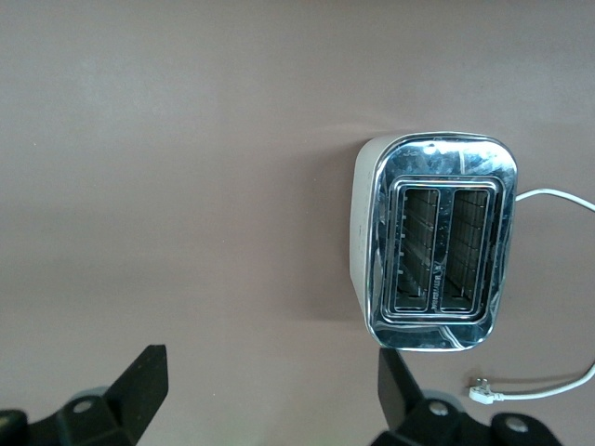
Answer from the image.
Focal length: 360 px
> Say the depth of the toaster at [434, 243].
The toaster at [434, 243] sits about 38.7 centimetres away.
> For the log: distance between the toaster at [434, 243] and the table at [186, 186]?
Straight line: 37.2 centimetres.
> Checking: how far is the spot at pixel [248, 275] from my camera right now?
That's 58.9 centimetres.
